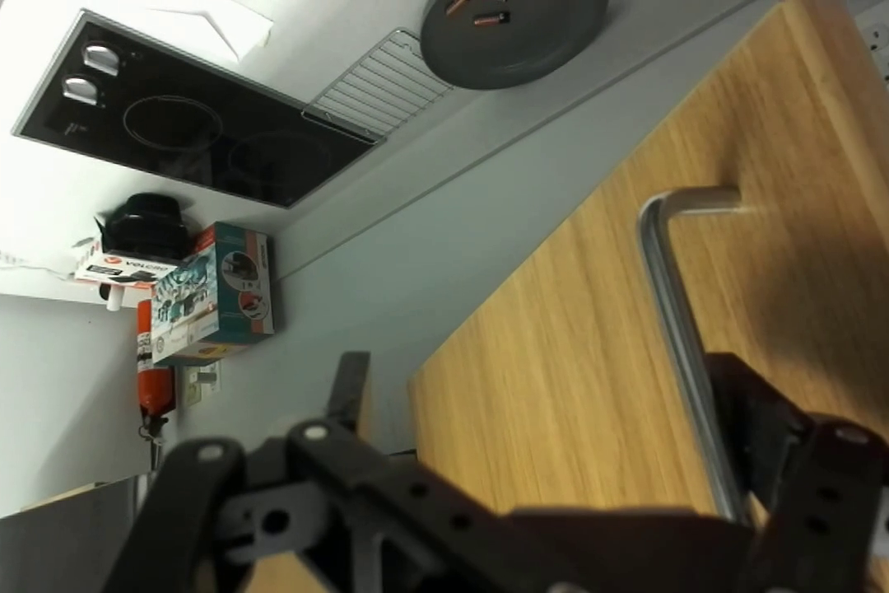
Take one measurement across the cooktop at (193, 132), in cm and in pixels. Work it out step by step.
True size ≈ 48.1 cm
Opposite edges: (49, 71), (318, 186)
Apparent size = √((318 − 49)² + (186 − 71)²) = 293 px
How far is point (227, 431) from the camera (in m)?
1.416
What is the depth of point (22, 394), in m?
1.416
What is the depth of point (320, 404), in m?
1.206
